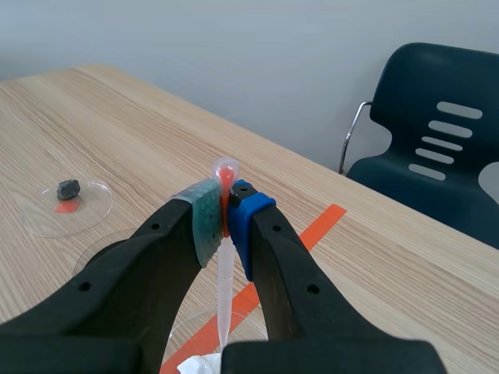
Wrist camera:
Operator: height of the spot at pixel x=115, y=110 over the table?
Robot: 0.0 cm
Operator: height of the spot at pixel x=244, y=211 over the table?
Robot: 17.9 cm
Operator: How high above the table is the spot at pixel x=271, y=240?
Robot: 18.6 cm
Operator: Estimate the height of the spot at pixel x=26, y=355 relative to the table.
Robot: 20.1 cm
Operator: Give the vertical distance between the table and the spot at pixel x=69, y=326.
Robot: 19.4 cm
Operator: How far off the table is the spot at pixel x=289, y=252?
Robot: 18.8 cm
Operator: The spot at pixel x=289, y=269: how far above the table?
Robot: 19.0 cm
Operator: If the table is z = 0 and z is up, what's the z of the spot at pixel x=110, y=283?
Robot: 19.1 cm
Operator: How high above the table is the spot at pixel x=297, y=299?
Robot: 19.2 cm
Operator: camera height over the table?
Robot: 24.9 cm
